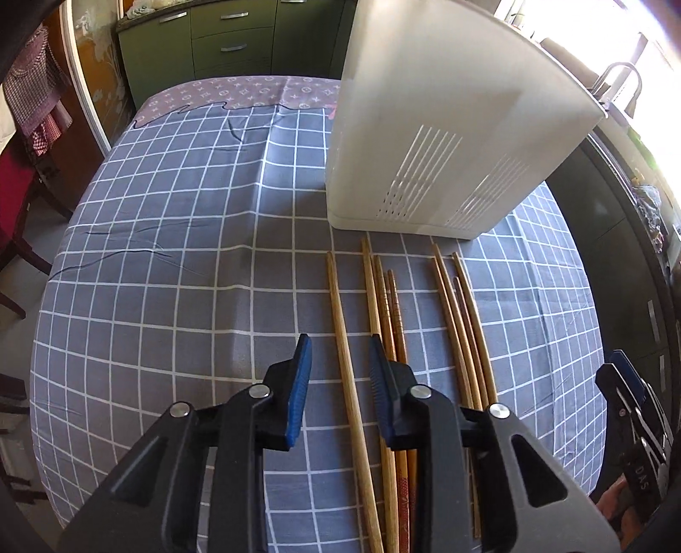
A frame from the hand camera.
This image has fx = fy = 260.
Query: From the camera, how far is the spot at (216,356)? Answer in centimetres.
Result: 13.4 cm.
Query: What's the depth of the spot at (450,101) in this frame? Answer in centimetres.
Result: 8.3 cm.
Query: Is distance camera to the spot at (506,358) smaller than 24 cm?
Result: Yes.
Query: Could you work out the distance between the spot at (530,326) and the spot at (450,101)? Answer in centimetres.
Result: 19.3 cm.
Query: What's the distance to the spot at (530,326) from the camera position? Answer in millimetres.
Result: 181 mm.
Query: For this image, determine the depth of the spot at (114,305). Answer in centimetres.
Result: 13.0 cm.
